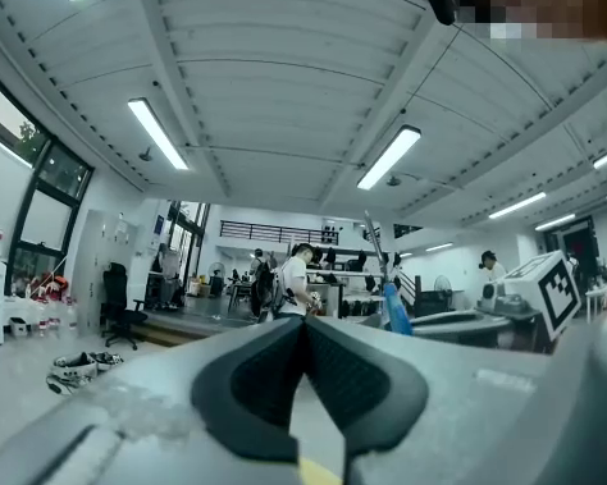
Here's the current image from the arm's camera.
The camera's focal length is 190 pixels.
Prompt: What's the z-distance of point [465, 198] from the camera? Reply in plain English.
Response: From the viewpoint of this photo, point [465, 198] is 289 cm away.

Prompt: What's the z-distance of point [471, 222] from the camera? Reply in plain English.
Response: From the viewpoint of this photo, point [471, 222] is 365 cm away.

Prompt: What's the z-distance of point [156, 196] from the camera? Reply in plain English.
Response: From the viewpoint of this photo, point [156, 196] is 323 cm away.

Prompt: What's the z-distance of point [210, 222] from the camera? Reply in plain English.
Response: From the viewpoint of this photo, point [210, 222] is 494 cm away.

